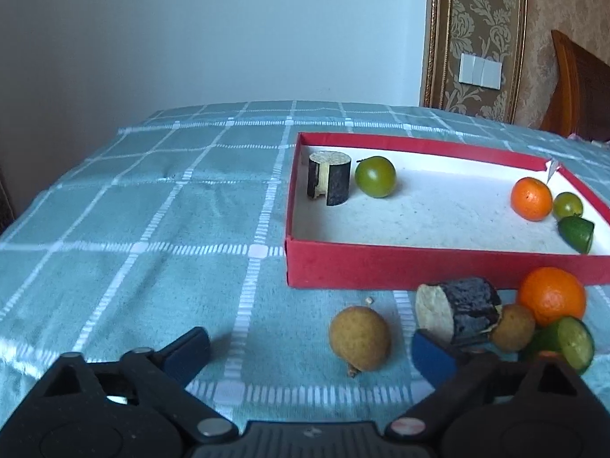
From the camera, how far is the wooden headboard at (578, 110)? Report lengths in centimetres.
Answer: 83.1 centimetres
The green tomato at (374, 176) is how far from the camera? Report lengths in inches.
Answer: 9.9 inches
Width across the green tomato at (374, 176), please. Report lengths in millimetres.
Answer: 33 millimetres
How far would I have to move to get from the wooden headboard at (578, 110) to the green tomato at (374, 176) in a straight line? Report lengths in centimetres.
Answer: 118.8 centimetres
